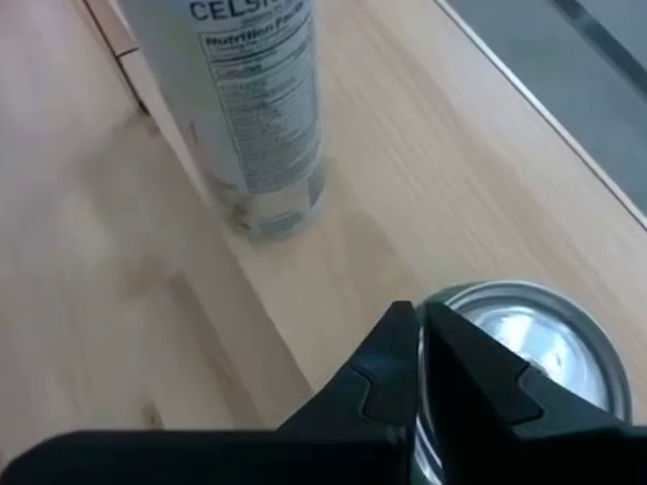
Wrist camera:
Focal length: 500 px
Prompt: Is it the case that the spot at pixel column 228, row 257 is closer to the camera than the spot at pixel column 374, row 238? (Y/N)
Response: N.

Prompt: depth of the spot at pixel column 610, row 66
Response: About 1386mm.

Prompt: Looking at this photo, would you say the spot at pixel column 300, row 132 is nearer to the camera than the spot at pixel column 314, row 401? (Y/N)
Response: N.

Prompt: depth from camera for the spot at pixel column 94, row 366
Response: About 282mm.

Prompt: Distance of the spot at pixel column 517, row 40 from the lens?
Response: About 1433mm.

